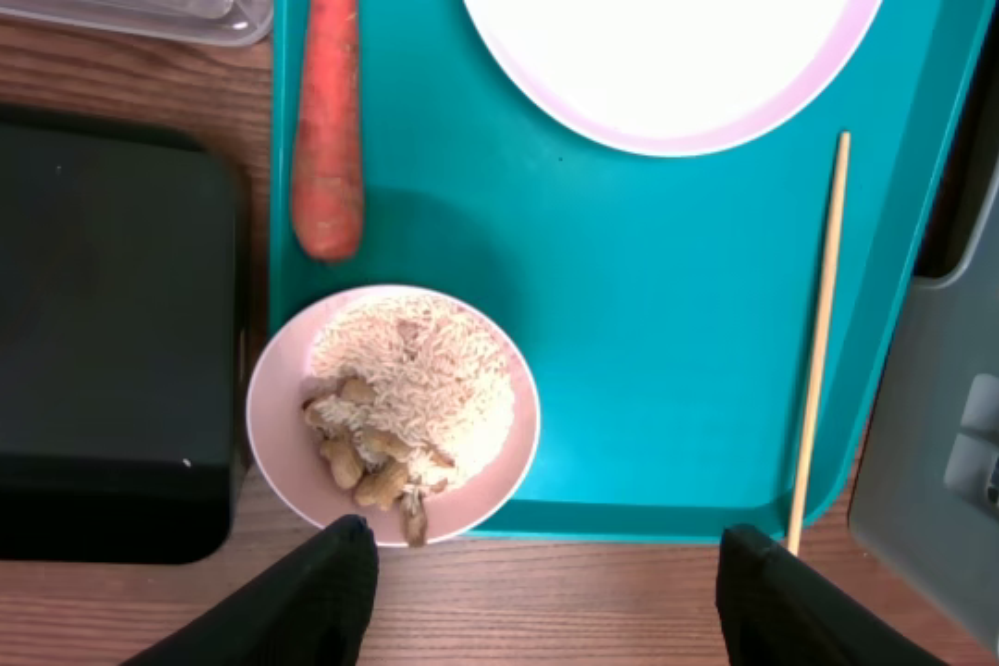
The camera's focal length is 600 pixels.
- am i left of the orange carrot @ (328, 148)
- nope
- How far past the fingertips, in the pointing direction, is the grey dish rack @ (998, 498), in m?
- 0.140 m forward.
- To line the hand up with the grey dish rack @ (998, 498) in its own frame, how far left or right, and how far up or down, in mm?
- It's 204 mm to the right and 113 mm down in the gripper's frame.
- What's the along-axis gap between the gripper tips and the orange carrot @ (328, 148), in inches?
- 6.8 in or so.
